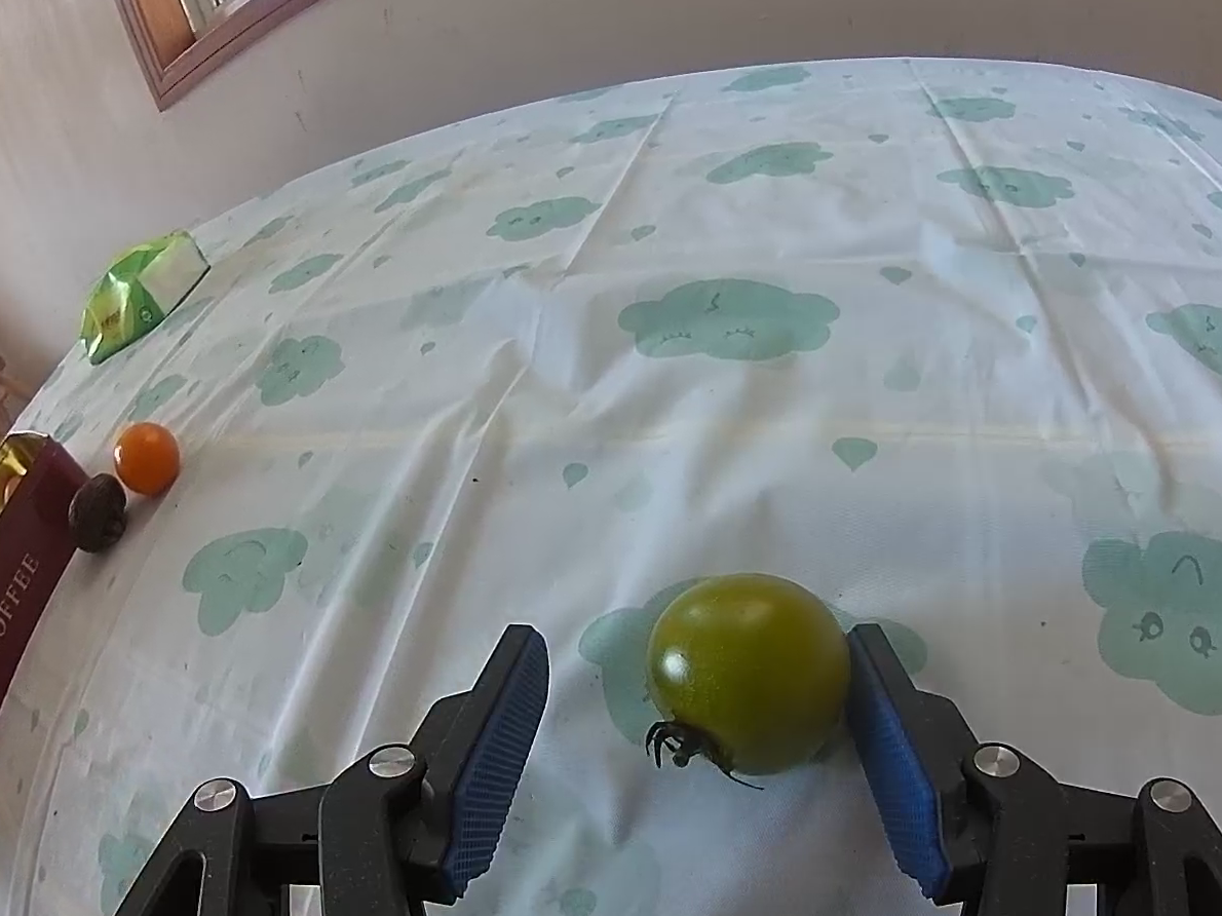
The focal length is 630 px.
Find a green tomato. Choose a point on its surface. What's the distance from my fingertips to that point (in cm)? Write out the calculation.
Where the fingertips would meet: pixel (695, 648), depth ~ 12.9 cm
Green tomato: pixel (748, 670), depth ~ 9.9 cm
Forward = object depth - fingertip depth = 9.9 - 12.9 = -3.0 cm
Right of the fingertips ~ 0.8 cm
Down from the fingertips ~ -0.5 cm
Distance = sqrt(forward**2 + right**2 + down**2) = sqrt((-3.0)**2 + 0.8**2 + (-0.5)**2) = 3.1 cm
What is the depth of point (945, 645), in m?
0.12
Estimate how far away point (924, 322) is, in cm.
19.0
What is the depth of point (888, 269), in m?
0.21
